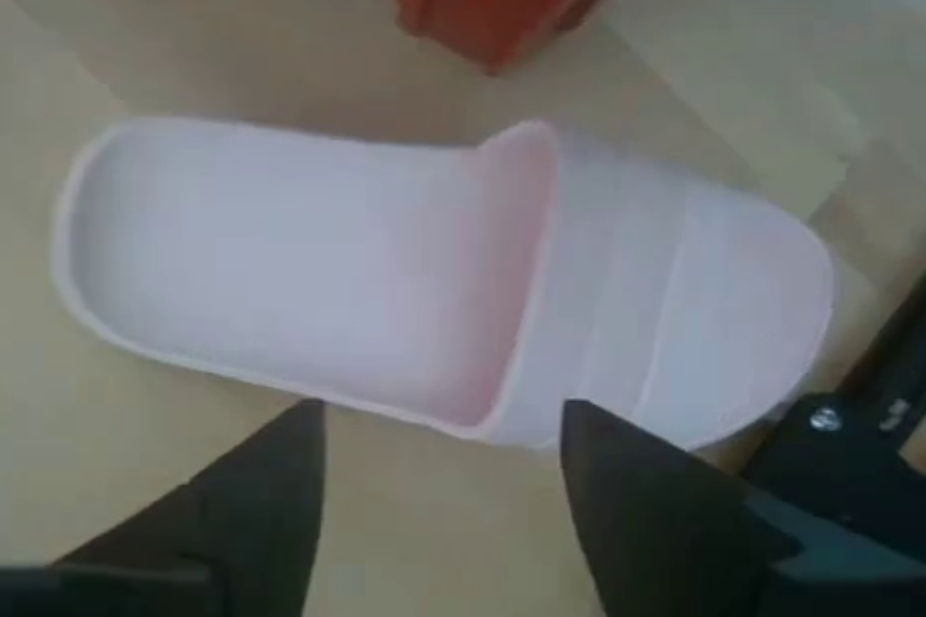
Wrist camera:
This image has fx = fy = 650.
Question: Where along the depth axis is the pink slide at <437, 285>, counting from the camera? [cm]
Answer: 22.4 centimeters

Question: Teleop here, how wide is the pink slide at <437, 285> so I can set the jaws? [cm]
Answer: 9.5 centimeters

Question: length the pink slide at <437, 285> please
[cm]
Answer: 26.2 centimeters

